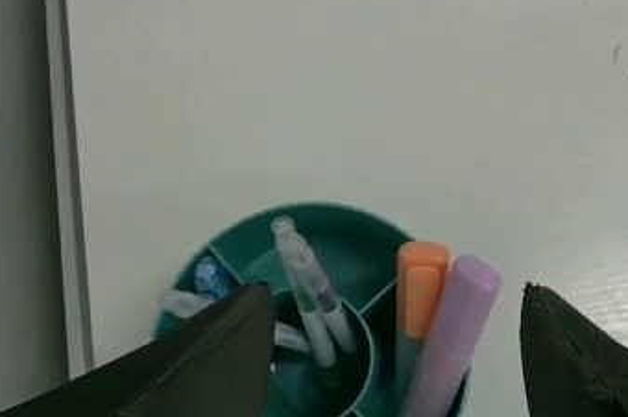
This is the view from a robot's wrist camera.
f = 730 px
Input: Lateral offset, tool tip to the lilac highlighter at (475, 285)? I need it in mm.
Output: 29 mm to the right
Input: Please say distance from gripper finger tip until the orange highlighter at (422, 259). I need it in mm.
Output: 171 mm
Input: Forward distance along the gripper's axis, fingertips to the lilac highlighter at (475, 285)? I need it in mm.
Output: 87 mm
